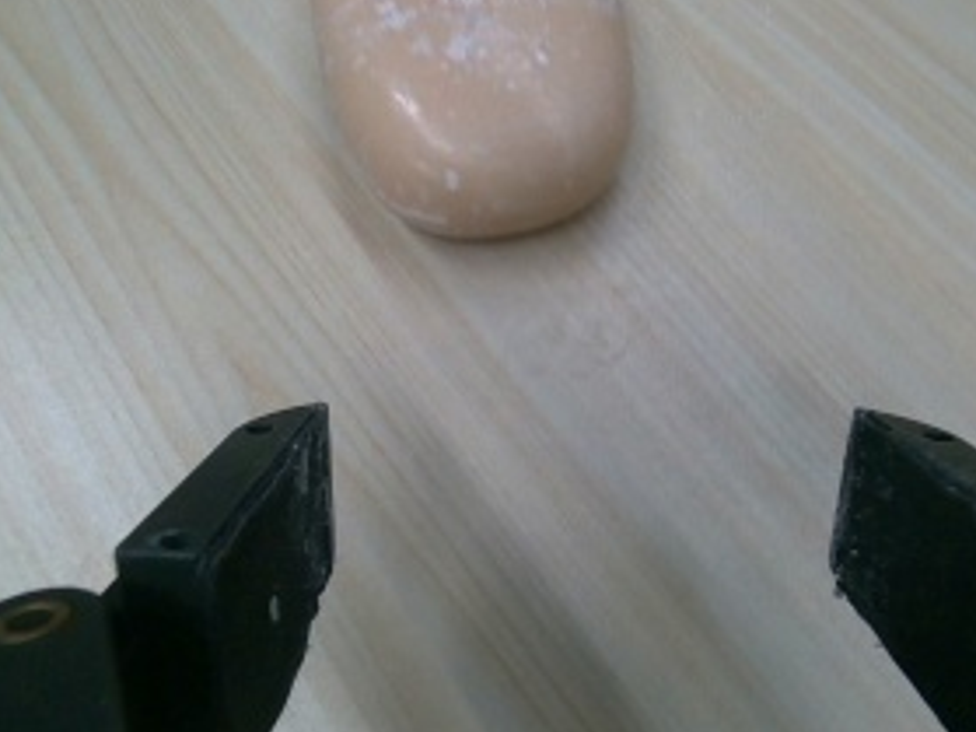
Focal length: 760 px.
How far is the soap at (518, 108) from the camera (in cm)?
13.7
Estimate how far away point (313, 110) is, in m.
0.159
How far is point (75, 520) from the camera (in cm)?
13.5
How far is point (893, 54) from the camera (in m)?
0.167
